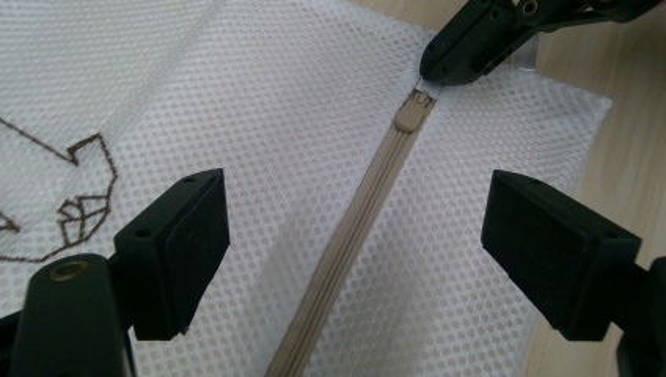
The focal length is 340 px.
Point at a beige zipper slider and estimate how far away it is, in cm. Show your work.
Position in the image: (417, 106)
Endpoints: (403, 105), (424, 119)
Span in pixels = √((424 - 403)² + (119 - 105)²) = 25 px
Physical span ≈ 1.2 cm
Distance = focal length · physical span / span in pixels = 340 · 1.2 / 25 = 16.3 cm
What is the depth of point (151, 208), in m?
0.077
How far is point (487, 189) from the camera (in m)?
0.150
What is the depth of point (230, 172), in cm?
14.7
